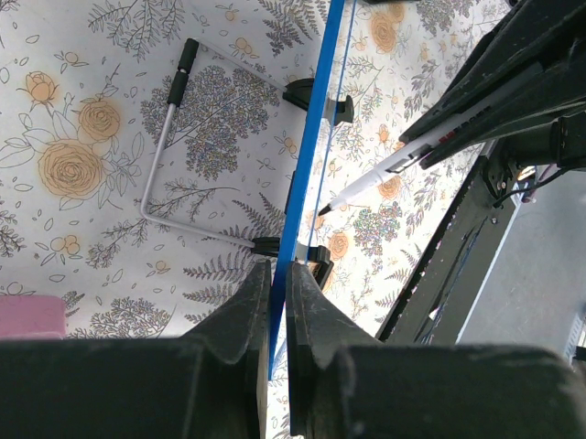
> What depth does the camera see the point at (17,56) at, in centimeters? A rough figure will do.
25
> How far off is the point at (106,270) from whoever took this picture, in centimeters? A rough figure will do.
28
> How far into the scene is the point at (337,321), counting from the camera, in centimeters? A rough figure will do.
9
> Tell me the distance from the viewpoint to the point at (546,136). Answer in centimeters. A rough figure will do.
57
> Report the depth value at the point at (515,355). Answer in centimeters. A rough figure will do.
3
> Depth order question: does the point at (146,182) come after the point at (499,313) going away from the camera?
No.
